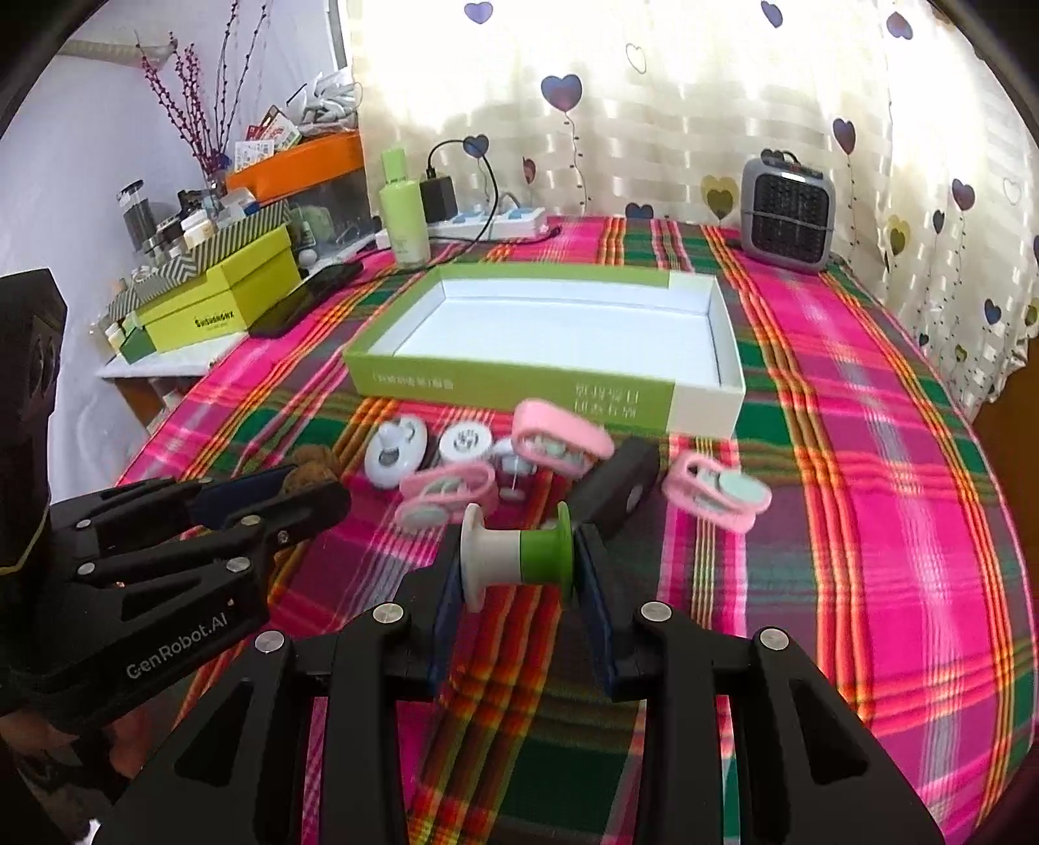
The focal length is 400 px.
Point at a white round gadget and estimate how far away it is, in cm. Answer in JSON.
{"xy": [395, 453], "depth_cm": 19.5}
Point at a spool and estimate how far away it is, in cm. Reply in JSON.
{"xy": [492, 558], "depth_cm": 10.7}
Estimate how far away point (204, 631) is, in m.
0.062
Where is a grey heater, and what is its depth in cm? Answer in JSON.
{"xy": [788, 203], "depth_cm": 31.2}
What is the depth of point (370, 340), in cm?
26.5
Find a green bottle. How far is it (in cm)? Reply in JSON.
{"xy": [402, 197], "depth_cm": 38.7}
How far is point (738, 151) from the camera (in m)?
0.415
